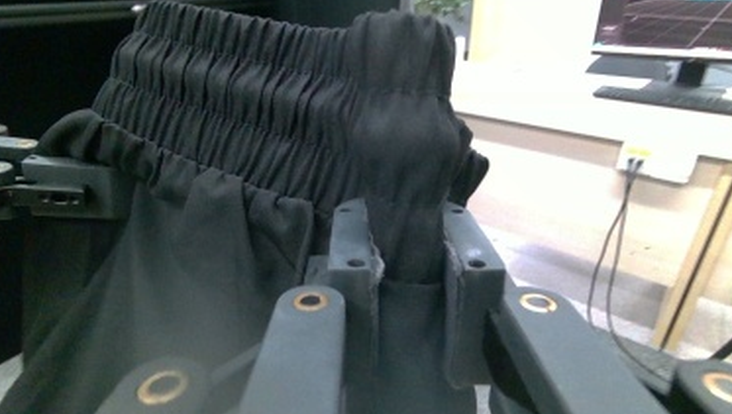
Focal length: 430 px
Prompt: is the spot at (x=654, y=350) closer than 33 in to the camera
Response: no

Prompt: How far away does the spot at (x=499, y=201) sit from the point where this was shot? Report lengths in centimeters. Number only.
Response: 157.2

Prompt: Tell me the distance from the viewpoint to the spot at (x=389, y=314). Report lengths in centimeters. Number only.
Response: 8.8

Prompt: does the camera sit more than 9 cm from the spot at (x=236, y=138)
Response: yes

